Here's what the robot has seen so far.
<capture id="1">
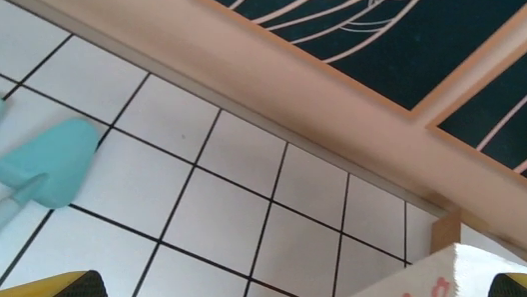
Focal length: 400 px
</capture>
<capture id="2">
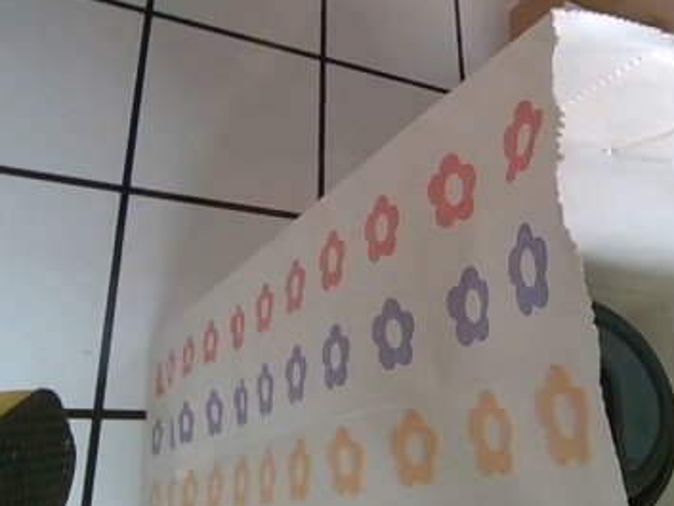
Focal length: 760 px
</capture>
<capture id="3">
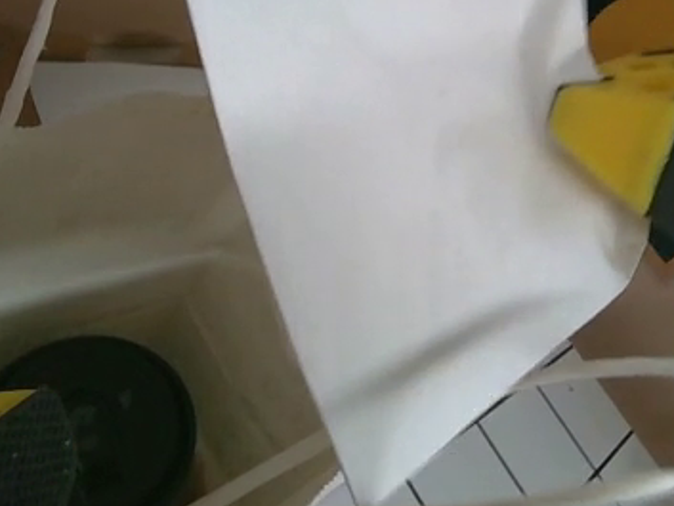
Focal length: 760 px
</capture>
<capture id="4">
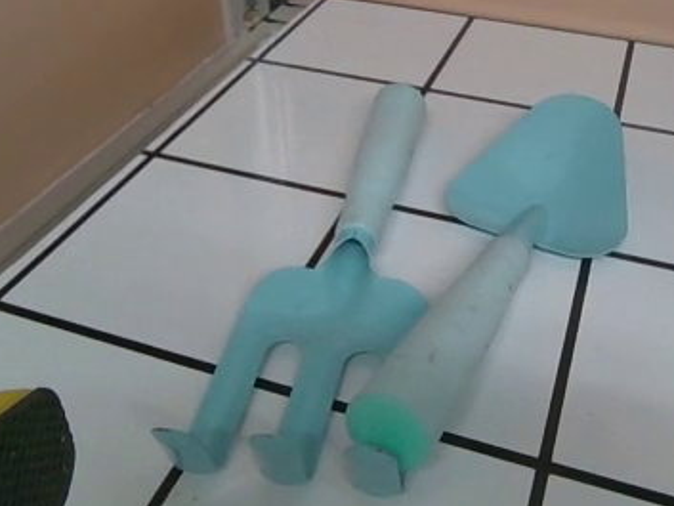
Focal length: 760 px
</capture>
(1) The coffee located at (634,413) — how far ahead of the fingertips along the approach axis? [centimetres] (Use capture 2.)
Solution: 13.6 cm
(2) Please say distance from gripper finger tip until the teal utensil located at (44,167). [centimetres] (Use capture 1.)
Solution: 35.7 cm
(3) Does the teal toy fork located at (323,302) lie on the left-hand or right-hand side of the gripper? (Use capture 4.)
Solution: Left
